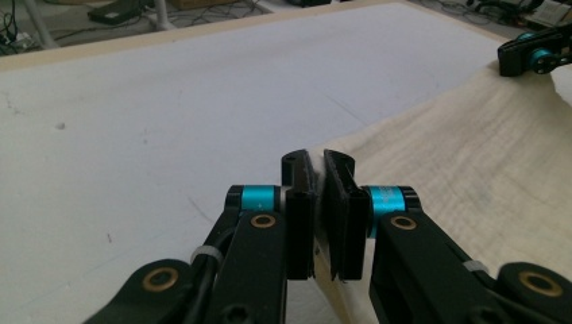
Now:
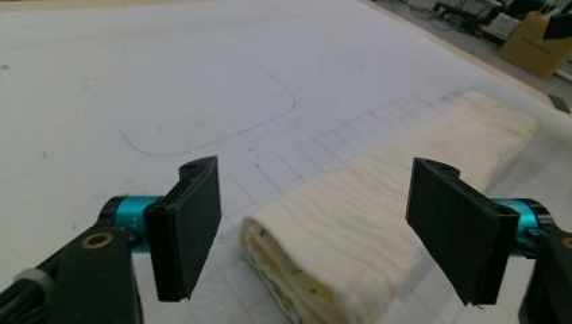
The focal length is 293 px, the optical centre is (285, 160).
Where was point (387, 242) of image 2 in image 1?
out of view
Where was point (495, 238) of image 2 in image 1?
on the gripper
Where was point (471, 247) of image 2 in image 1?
on the gripper
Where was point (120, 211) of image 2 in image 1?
on the gripper
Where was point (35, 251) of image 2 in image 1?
out of view
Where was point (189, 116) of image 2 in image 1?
[263, 170]
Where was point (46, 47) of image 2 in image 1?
[101, 98]
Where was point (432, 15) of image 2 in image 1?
[466, 10]
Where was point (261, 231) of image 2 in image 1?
out of view
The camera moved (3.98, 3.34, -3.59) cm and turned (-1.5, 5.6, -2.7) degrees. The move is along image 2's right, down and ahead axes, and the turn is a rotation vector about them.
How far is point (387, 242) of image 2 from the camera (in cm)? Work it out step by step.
In image 1: out of view, so can't triangulate
Depth by eye ~ 14.6 cm
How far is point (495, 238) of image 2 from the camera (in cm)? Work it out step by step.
In image 1: it moves with the camera, so can't triangulate
Depth by eye ~ 6.4 cm
